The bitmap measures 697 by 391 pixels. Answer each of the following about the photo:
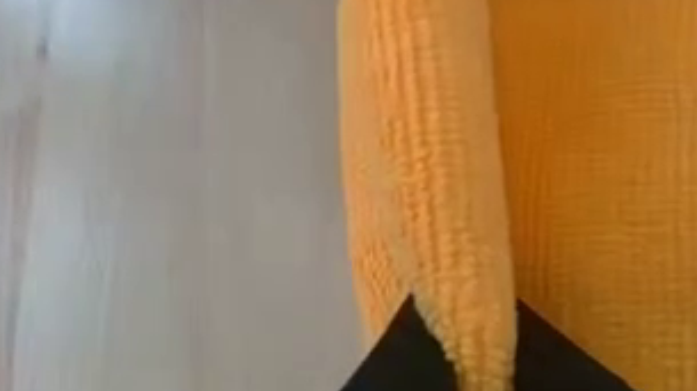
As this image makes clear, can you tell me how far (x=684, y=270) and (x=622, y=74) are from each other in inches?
1.29

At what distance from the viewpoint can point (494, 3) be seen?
0.407 feet

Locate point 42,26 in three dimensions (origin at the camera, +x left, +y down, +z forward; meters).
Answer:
(0.071, -0.040, 0.179)

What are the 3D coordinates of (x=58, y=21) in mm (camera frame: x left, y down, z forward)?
(67, -40, 177)

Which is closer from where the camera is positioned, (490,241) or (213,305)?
(490,241)

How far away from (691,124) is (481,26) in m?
0.036

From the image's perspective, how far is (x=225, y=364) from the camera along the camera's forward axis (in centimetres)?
12.5

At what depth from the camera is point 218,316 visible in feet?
0.426

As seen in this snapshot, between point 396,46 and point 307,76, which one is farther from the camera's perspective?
point 307,76

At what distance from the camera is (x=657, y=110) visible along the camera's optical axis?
0.362 feet

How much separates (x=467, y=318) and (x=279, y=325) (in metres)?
0.047

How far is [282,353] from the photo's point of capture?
0.396 feet

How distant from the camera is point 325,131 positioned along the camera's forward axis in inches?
5.31

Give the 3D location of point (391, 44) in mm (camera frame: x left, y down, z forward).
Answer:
(-6, -20, 97)

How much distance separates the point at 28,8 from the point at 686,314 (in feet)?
0.530

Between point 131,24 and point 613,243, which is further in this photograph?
point 131,24

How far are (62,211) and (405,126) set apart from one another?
9.4 cm

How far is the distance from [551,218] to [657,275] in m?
0.017

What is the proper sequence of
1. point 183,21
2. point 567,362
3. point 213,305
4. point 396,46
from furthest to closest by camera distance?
point 183,21 → point 213,305 → point 396,46 → point 567,362

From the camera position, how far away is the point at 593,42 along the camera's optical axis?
4.62 inches

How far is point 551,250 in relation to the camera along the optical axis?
109mm

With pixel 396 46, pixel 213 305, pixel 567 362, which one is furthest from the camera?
pixel 213 305

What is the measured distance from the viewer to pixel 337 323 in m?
0.119
